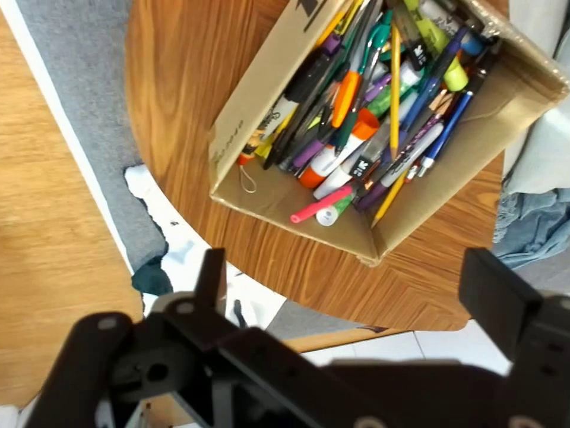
How far back from the lens is the green pen at (380, 31)? Roughly 36.8 centimetres
Distance from camera: which is greater, the spot at (24, 257) or the spot at (143, 75)? The spot at (24, 257)
Which lies at the greater depth: the spot at (62, 175) or the spot at (20, 301)? The spot at (20, 301)
How far is the spot at (254, 44) from where the picture was taken? Roughly 39.8 centimetres
Does the spot at (494, 173) appear deeper in the image than the spot at (8, 283)? (yes/no) No
Estimate the distance that separates the green pen at (380, 31) and the spot at (494, 173). Roughly 26.2 centimetres
